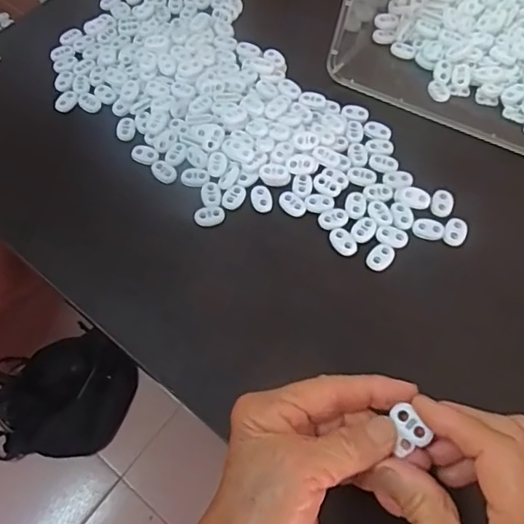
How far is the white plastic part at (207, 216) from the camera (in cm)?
40.4
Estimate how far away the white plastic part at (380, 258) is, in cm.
38.5
